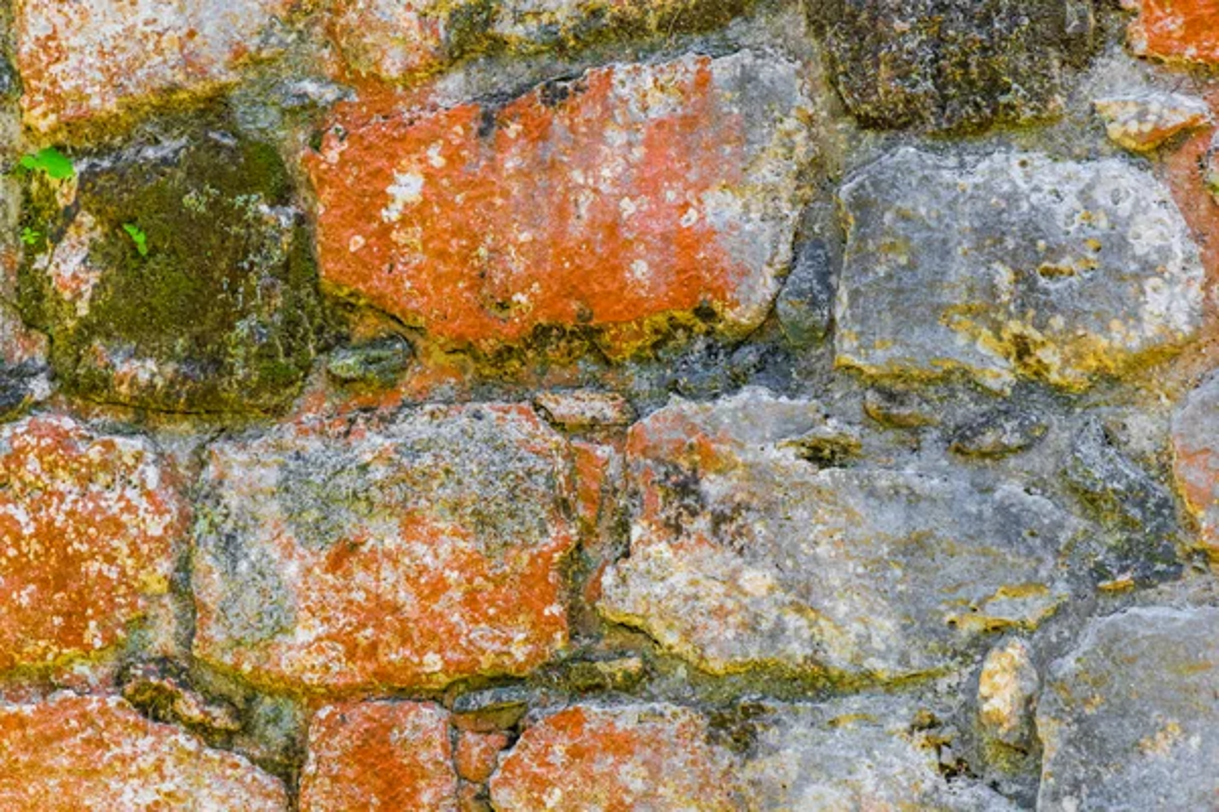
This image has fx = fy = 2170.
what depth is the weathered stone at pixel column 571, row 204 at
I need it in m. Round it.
1.74m

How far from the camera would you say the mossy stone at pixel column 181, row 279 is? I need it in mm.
1817mm

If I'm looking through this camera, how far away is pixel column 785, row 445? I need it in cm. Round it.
169cm

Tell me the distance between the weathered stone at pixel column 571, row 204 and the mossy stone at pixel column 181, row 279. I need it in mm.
341mm

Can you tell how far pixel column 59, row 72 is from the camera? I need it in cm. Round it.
187cm

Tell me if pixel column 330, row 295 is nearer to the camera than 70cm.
no

